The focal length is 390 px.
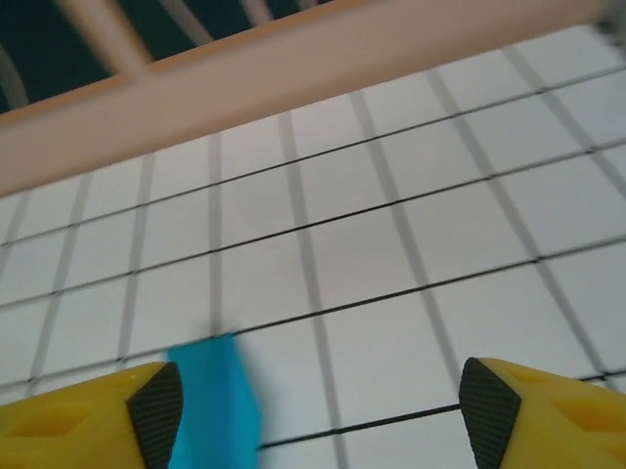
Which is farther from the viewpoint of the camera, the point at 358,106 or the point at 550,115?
the point at 358,106

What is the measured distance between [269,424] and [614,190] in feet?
1.226

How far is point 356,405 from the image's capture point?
307 millimetres

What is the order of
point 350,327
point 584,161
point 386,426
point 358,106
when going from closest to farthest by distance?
1. point 386,426
2. point 350,327
3. point 584,161
4. point 358,106

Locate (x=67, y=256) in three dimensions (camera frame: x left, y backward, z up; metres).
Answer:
(0.303, -0.474, -0.022)

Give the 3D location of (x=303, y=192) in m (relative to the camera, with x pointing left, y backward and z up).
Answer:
(0.010, -0.440, 0.052)

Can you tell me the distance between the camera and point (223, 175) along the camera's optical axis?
487 mm

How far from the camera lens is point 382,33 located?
47.6 centimetres

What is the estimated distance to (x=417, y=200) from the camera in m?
0.398

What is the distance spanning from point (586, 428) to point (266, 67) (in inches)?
19.63

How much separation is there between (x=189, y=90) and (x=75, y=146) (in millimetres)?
184

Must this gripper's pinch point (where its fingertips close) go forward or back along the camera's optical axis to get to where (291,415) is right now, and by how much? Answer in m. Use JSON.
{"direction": "forward", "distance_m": 0.221}

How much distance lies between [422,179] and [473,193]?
55 mm

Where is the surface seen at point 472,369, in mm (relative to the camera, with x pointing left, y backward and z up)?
(-36, -86, -30)

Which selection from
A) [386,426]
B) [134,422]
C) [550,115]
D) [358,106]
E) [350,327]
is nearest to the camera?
[134,422]

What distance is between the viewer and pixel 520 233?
1.159ft

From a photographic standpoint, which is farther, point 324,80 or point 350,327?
point 324,80

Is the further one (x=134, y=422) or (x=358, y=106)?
(x=358, y=106)

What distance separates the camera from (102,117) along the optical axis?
501 millimetres

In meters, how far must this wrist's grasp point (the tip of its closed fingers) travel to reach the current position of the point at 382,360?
0.244

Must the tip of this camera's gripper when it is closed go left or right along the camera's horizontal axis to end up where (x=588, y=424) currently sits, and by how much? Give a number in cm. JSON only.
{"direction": "right", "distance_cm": 4.7}

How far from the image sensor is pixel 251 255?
0.410m

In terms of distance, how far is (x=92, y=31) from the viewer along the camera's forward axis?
418 millimetres

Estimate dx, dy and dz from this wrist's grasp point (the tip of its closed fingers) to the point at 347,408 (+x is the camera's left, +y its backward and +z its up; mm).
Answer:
(-26, -213, -101)

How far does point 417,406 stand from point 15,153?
591 mm

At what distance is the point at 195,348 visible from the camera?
1.178 feet

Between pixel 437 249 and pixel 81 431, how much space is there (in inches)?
13.41
